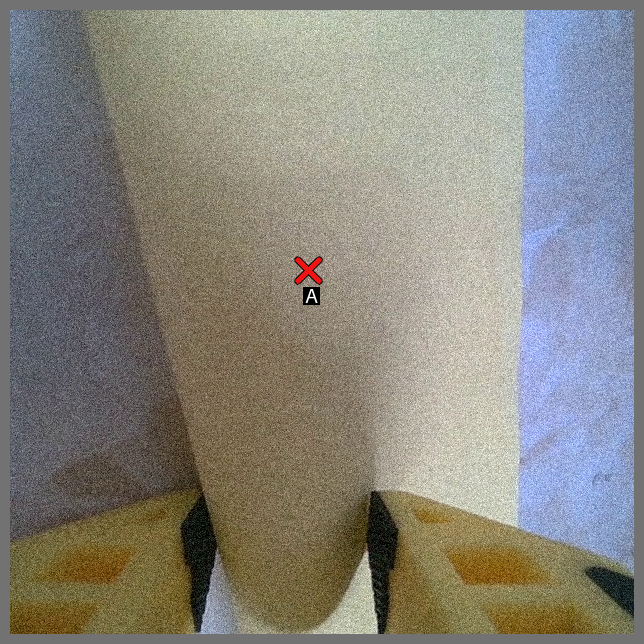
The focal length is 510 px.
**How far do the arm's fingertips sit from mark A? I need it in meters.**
0.045

